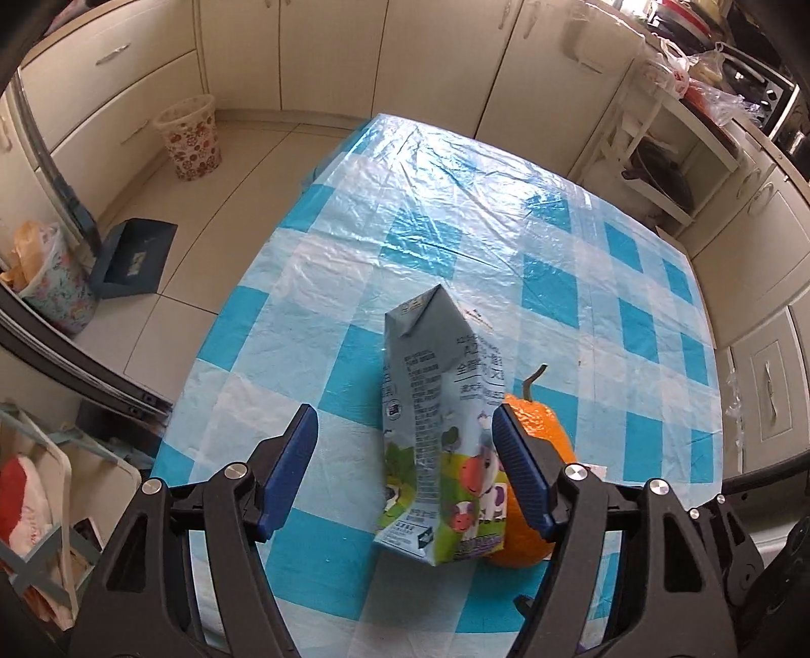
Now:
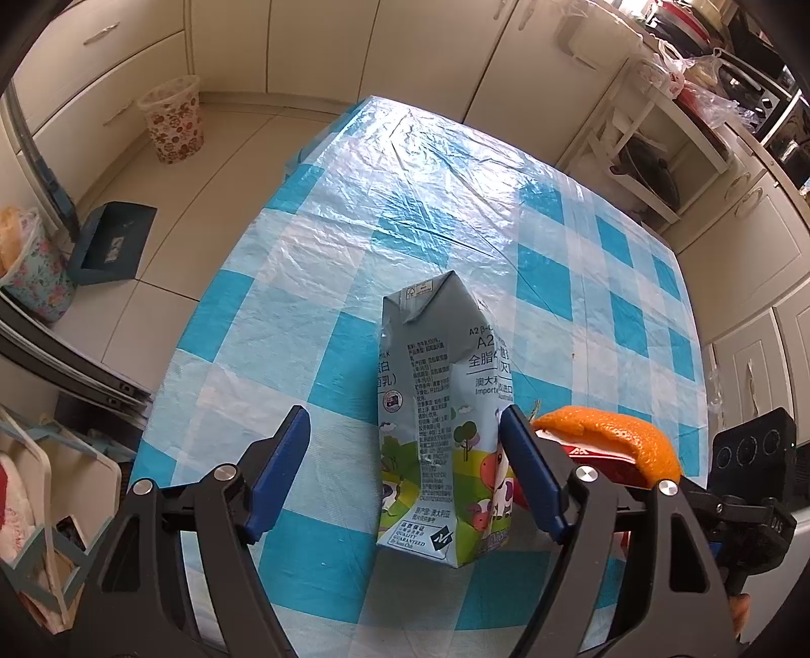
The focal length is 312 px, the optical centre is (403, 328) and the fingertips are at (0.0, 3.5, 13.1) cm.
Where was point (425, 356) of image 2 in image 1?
[419, 366]
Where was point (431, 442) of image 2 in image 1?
[425, 447]
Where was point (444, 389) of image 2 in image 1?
[436, 397]
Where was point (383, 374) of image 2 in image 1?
[386, 385]
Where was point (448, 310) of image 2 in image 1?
[437, 322]
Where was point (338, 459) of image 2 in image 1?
[344, 461]
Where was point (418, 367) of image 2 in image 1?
[414, 377]
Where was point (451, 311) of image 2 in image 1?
[440, 323]
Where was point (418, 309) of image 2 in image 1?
[411, 323]
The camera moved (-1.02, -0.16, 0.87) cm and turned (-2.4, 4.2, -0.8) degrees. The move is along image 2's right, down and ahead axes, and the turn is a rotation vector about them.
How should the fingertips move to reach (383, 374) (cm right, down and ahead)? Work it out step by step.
Same point in image 1: (386, 385)
Lens distortion: small
Without the rotation = (386, 385) rotated by (2.4, -4.2, 0.8) degrees = (362, 372)
Parallax in x = 362 - 383 = -21 px
Pixels from centre = 362 - 403 = -41 px
Depth = (focal length · move right - pixels from centre · move ahead) / parallax = (312 · (-1.02) - (-41) · 0.87) / (-21) = (-318.24 - (-35.67)) / (-21) = -282.57 / (-21) = 13.5 cm
Right of the camera = (x - centre x) · depth / focal length = (383 - 403) · 13.5 / 312 = -0.9 cm
Down from the camera = (y - centre y) · depth / focal length = (374 - 328) · 13.5 / 312 = 2.0 cm
Offset = (right, down, depth) - fingertips = (-0.9, 2.0, 13.5) - (0.0, 3.5, 13.1) = (-0.9, -1.5, 0.4) cm
Between the fingers? maybe
